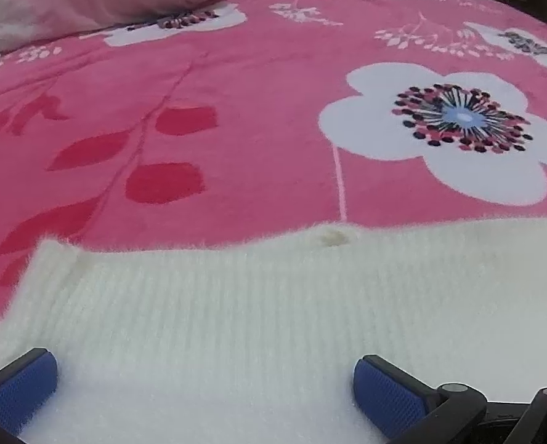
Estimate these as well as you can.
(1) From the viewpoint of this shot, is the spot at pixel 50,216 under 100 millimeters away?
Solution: no
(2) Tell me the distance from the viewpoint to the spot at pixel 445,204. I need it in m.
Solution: It's 0.264 meters away.
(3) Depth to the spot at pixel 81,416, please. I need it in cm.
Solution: Close to 11.6 centimeters.
